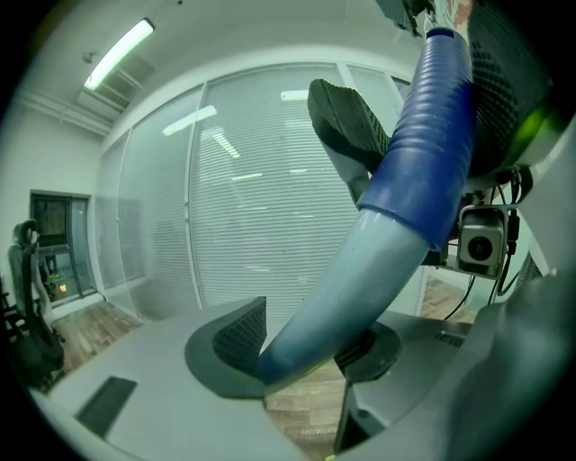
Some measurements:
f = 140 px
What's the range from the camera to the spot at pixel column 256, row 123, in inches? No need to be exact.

Approximately 32 in.

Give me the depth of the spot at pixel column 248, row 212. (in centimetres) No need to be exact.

Approximately 84 cm.

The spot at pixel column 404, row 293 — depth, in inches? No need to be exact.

Approximately 32 in.

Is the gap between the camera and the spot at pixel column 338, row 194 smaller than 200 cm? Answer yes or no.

Yes.

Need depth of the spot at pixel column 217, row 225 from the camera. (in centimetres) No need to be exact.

Approximately 85 cm.

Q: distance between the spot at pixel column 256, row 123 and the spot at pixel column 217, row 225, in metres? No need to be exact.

Approximately 0.77 m.

